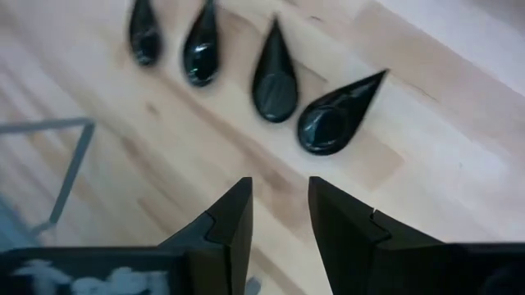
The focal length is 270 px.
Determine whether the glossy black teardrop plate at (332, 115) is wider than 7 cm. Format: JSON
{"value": false}

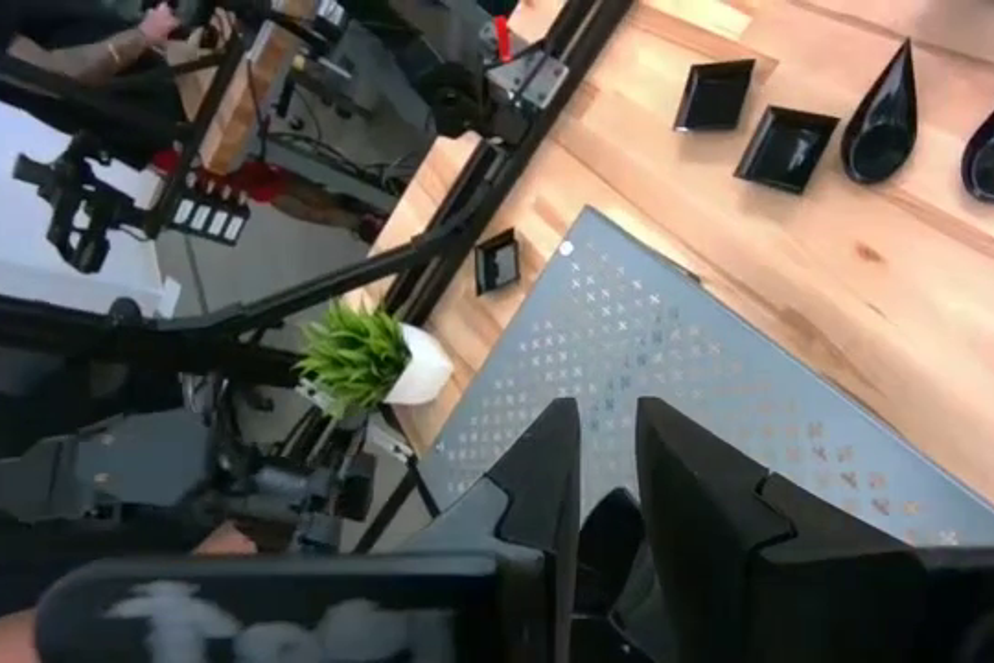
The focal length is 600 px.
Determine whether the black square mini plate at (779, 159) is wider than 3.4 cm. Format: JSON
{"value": true}

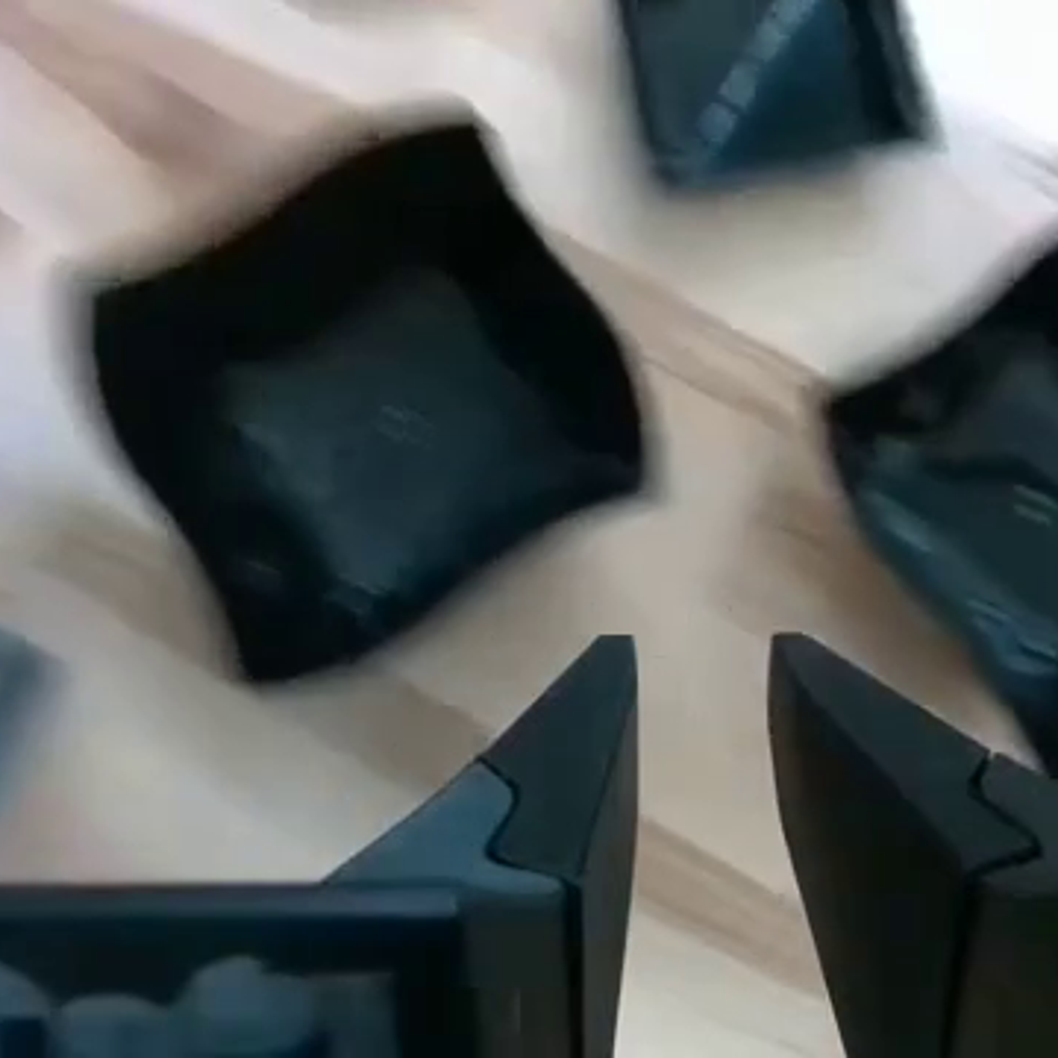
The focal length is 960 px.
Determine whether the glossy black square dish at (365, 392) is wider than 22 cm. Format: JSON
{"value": false}

